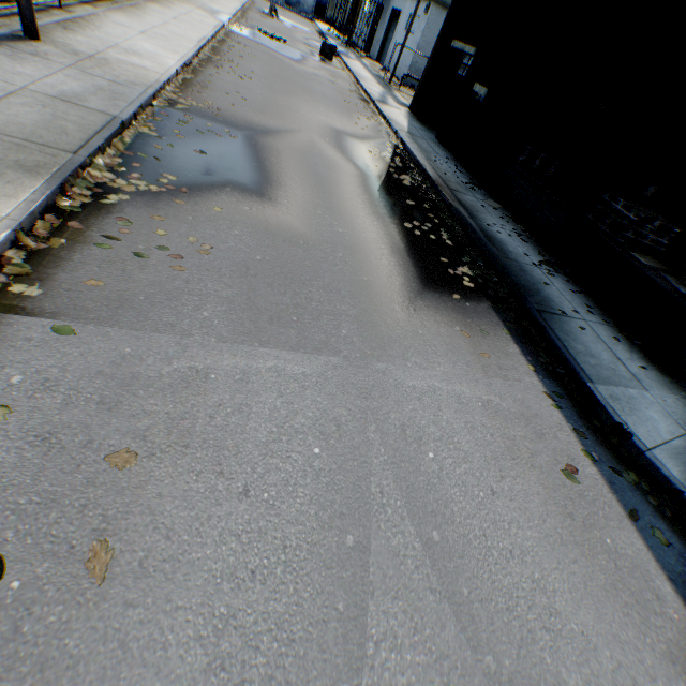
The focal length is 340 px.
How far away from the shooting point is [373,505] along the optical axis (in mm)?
3039

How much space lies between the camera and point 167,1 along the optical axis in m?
16.5

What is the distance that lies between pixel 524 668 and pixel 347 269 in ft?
16.2

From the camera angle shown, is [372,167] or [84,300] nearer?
[84,300]

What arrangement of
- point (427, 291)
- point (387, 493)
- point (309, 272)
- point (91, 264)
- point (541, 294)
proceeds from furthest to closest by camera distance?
point (541, 294) > point (427, 291) > point (309, 272) > point (91, 264) > point (387, 493)

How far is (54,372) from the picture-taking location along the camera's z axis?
289 cm

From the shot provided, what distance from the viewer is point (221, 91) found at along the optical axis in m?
10.0

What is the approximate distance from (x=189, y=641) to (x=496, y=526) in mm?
2713

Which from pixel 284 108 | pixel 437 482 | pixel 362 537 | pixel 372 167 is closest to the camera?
pixel 362 537

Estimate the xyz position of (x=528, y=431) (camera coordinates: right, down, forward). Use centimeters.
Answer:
(239, 114, 441)

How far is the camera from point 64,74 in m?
6.62

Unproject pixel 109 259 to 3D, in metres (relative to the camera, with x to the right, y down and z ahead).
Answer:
(-2.71, -0.96, 3.98)

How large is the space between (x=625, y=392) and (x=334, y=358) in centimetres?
491

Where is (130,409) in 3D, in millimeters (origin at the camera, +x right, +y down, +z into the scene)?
(-1792, 564, 2889)

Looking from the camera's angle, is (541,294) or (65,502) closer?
(65,502)

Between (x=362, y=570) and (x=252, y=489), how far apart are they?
1.07 m

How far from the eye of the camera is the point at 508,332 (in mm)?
5988

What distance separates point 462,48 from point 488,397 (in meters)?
16.8

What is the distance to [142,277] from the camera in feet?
13.0

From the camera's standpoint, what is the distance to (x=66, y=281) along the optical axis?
3.57 metres

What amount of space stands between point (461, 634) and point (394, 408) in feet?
6.49

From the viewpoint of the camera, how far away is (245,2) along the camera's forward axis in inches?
1184

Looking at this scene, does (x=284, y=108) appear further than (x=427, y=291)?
Yes
